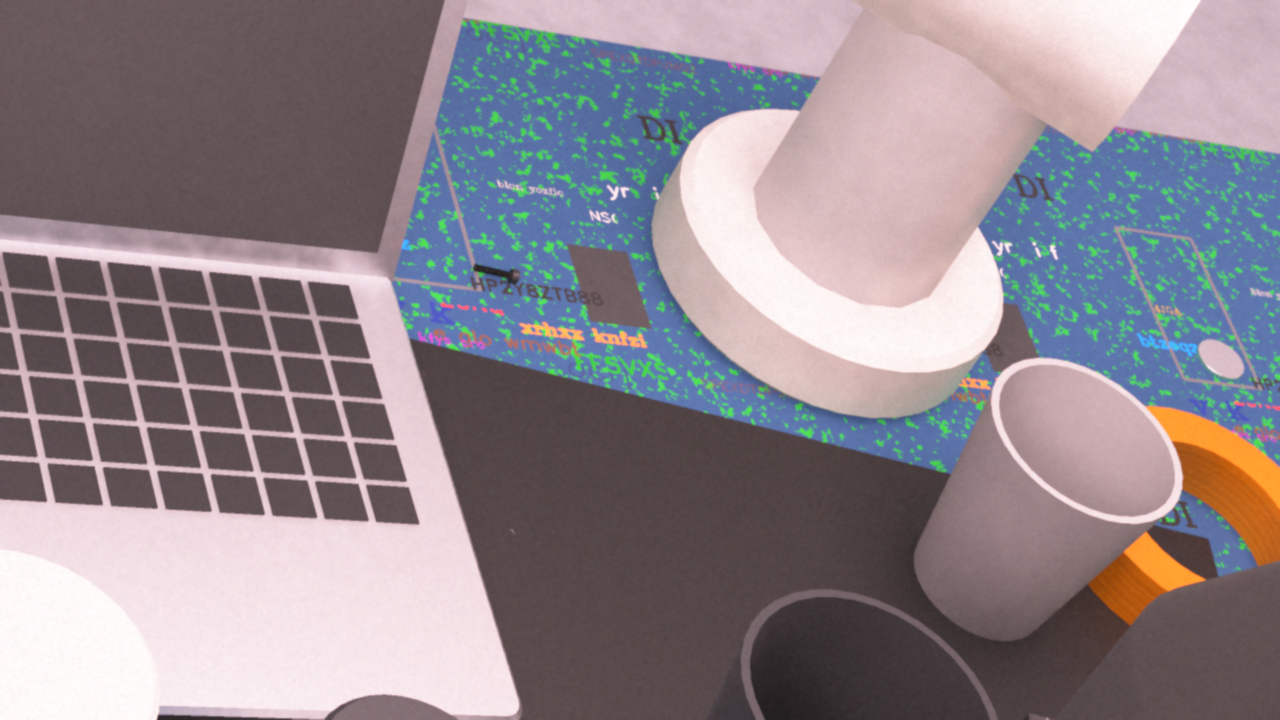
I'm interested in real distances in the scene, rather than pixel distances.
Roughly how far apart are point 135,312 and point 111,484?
8.3 cm

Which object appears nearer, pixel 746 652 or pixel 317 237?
pixel 746 652

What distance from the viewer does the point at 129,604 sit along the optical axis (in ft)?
3.56

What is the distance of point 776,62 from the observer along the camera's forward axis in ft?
9.43

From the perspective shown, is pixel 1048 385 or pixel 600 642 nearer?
pixel 600 642

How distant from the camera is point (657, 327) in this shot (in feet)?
4.30

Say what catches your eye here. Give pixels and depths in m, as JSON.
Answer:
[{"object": "cup", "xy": [1020, 526], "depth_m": 1.220}]

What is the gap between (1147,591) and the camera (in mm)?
1296

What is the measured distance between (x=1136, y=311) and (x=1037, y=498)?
0.26m

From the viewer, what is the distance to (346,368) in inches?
47.31

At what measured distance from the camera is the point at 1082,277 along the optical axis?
4.766ft

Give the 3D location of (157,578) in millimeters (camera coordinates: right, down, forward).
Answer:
(-156, 70, 1099)

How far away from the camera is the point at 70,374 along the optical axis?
114.5 centimetres

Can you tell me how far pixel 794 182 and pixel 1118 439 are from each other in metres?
0.16

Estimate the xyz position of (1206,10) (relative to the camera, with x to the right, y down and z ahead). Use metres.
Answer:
(0.537, -0.331, 3.232)

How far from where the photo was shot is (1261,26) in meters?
3.25

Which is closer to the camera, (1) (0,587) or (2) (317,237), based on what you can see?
(1) (0,587)

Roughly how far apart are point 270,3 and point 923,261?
28.2 cm
